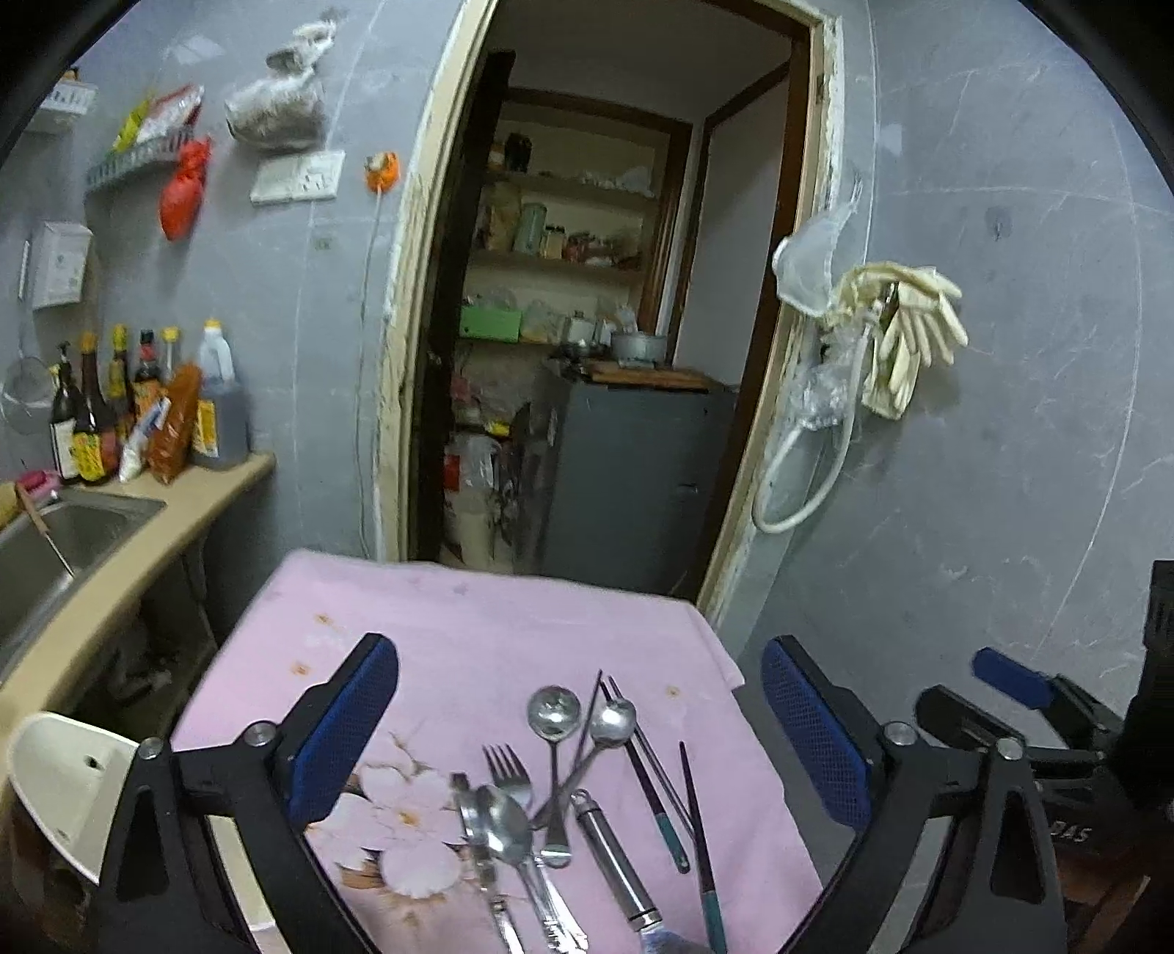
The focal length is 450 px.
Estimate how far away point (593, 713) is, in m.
0.354
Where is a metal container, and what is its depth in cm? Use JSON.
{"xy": [629, 346], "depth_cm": 135.2}
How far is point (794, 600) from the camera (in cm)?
87.6
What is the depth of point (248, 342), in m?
0.587
